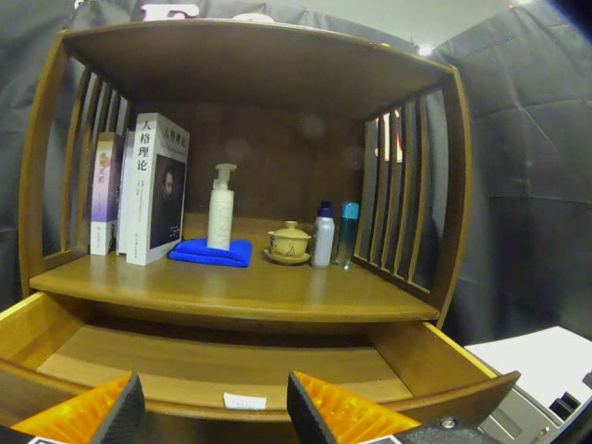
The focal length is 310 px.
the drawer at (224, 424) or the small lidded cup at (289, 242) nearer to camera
drawer
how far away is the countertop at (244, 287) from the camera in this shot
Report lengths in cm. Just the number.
38.5
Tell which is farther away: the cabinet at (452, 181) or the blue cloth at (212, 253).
blue cloth
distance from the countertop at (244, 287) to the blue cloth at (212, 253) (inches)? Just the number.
5.6
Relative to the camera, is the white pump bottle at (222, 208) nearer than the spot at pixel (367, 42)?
no
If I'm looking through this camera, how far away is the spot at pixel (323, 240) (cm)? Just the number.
57.0
